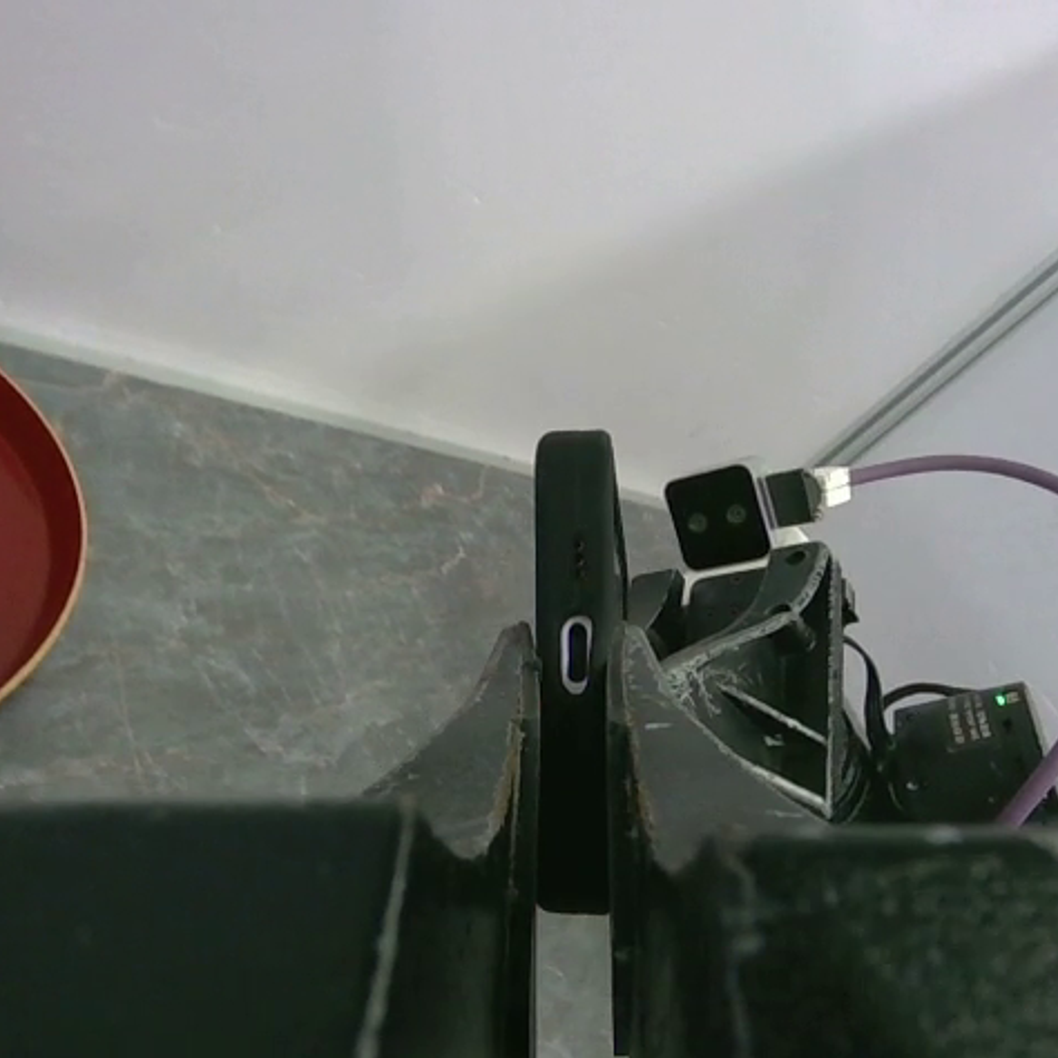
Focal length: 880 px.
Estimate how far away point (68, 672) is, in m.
0.42
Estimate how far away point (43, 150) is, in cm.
47.2
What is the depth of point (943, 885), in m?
0.03
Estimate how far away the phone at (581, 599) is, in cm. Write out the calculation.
Physical size ~ 7.2 cm
Opposite edges: (581, 431), (581, 911)
Apparent size = 911 - 431 = 480 px
Depth = focal length * physical size / apparent size = 880 * 7.2 / 480 = 13.2 cm
